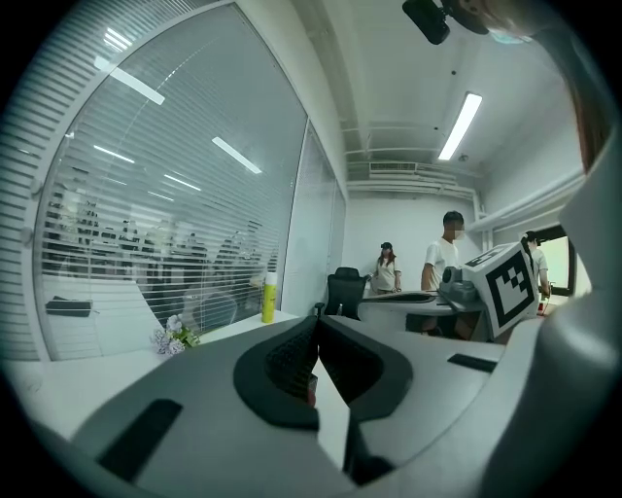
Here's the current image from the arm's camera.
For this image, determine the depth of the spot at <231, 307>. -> Around 1.9 feet.
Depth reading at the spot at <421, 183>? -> It's 7.9 feet away.
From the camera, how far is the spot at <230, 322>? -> It's roughly 1.8 feet from the lens.
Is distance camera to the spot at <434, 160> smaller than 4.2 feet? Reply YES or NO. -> NO.
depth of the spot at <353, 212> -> That's 10.6 feet.
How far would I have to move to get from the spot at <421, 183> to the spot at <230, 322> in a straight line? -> I get 11.6 feet.
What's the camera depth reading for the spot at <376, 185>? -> 9.2 feet.
